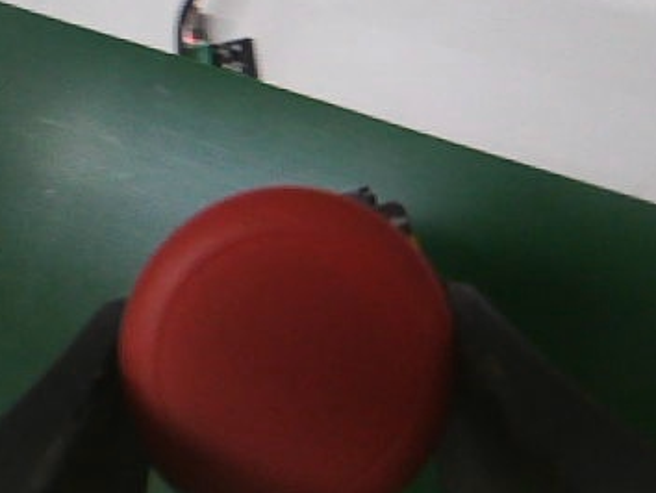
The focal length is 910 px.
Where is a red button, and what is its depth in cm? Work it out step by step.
Location: (286, 341)
Edge pixels: (121, 359), (451, 359)
Size in the image = 451 − 121 = 330 px
Actual size ≈ 3.5 cm
Depth = focal length × actual size ÷ size in the image = 910 × 3.5 ÷ 330 = 9.7 cm
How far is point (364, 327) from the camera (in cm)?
9.5
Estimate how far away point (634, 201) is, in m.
0.238
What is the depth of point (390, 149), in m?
0.253
